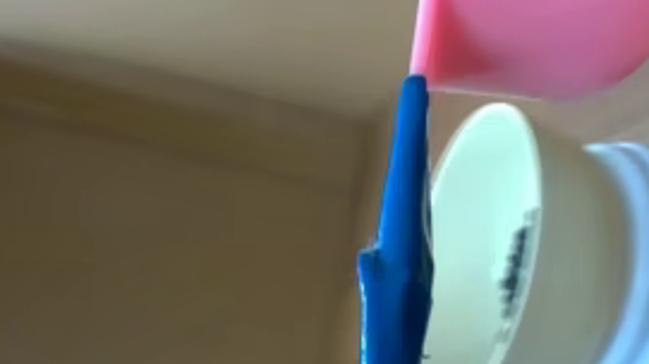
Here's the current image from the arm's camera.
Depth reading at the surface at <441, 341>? 465mm
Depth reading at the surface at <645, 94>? 459mm
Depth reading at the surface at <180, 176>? 1171mm
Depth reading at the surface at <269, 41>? 1023mm
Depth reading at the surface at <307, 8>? 911mm
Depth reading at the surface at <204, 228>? 1164mm
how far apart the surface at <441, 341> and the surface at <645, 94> 194mm
